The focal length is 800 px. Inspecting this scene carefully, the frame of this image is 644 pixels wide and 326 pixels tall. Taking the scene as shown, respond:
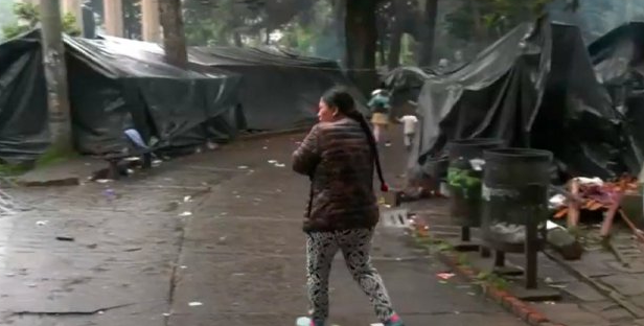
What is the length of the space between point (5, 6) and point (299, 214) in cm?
2146

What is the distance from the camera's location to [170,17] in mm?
18779

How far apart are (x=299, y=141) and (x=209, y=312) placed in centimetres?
1255

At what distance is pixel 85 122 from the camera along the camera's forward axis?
14.4 meters

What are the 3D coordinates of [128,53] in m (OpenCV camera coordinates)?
(-4.10, -2.31, 16.74)

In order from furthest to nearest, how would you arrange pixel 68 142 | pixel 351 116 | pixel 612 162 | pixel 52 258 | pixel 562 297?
1. pixel 68 142
2. pixel 612 162
3. pixel 52 258
4. pixel 562 297
5. pixel 351 116

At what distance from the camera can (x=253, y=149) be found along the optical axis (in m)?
16.3

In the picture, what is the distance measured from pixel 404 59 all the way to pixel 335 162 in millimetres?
23270

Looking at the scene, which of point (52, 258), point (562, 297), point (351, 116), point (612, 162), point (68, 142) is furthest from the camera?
point (68, 142)

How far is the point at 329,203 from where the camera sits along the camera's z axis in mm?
4849

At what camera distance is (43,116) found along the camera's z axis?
47.9ft

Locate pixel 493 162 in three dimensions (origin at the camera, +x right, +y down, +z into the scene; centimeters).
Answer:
(130, 0, 606)

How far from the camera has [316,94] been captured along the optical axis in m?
21.5

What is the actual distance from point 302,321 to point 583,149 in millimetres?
5787

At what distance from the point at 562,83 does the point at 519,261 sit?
369 cm

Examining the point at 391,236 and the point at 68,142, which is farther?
the point at 68,142

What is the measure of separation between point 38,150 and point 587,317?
37.1 feet

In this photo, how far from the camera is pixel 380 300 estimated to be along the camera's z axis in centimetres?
495

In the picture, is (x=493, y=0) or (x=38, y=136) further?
(x=38, y=136)

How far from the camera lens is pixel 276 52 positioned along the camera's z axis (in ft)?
73.4

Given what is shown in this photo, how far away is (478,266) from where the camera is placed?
6.71m

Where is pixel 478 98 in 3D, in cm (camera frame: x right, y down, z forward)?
(192, -79, 986)

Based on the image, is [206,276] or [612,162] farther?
[612,162]
